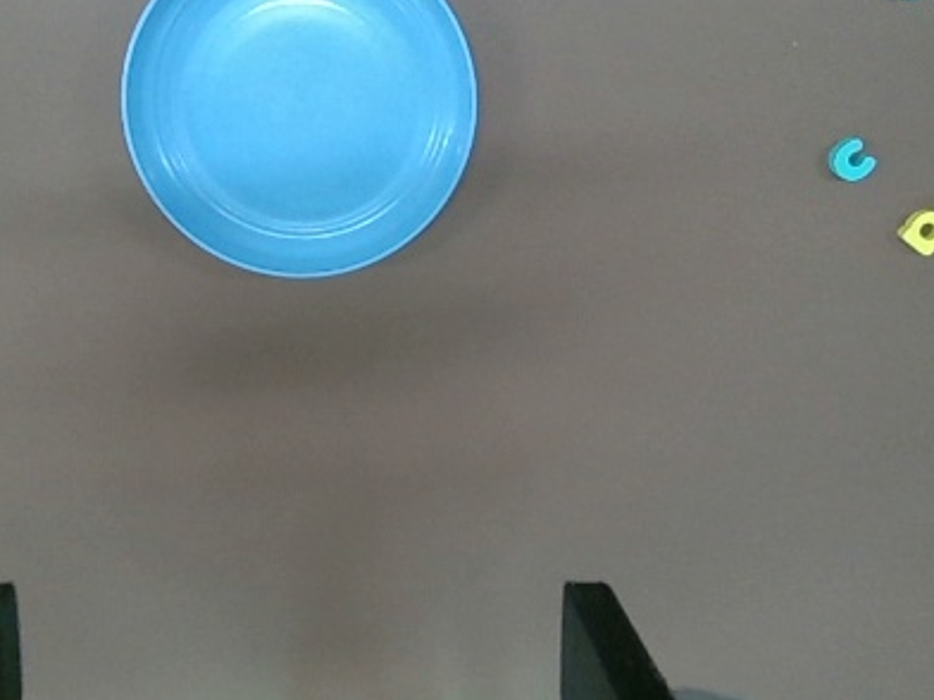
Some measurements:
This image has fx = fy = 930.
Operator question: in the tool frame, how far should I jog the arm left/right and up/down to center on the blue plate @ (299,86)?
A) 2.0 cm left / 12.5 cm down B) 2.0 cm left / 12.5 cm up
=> B
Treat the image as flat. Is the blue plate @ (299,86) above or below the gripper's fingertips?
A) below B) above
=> B
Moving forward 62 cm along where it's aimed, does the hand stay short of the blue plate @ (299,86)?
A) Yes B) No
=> B
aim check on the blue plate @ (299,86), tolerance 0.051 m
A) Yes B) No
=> B
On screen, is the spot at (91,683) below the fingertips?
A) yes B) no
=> A
